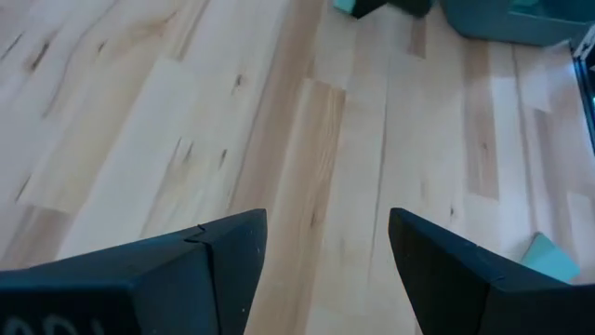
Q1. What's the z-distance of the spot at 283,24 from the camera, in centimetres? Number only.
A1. 31.7

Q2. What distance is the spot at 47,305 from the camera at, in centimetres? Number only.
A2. 3.5

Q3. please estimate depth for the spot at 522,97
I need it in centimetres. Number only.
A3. 36.8

